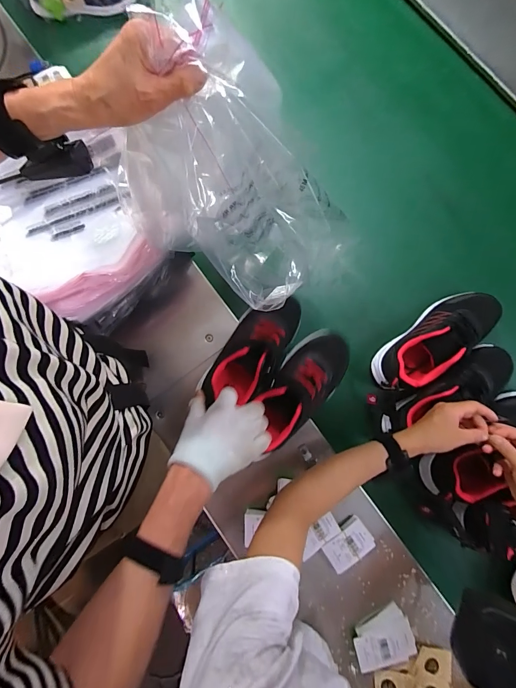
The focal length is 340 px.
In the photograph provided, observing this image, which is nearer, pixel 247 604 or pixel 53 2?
pixel 247 604

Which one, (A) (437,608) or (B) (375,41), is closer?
(A) (437,608)

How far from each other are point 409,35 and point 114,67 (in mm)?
781

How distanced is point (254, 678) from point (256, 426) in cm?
23.1

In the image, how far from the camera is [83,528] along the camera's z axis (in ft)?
1.188

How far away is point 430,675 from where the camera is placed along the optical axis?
1.942ft

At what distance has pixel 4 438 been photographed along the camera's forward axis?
210mm

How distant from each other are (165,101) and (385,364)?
529 mm

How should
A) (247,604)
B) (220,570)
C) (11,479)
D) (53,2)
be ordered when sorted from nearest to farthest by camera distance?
1. (11,479)
2. (247,604)
3. (220,570)
4. (53,2)

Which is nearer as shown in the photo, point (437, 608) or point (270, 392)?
point (270, 392)

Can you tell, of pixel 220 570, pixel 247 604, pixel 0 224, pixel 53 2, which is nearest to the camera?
pixel 247 604

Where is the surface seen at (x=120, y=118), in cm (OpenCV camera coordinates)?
(-12.3, -20.3, 27.9)

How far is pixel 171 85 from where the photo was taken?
265mm

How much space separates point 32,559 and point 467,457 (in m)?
0.615

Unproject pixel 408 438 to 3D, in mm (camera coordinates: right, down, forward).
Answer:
(224, 135, 535)

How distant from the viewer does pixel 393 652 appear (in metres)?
0.594

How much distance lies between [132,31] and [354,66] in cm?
68.2

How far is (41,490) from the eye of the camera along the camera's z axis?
0.742 ft

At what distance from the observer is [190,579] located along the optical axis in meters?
0.804

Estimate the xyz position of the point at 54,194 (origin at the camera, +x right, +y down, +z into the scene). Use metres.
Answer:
(-0.380, -0.282, 0.593)

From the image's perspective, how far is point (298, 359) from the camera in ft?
1.736

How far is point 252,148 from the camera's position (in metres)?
0.360

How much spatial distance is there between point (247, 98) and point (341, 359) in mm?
376
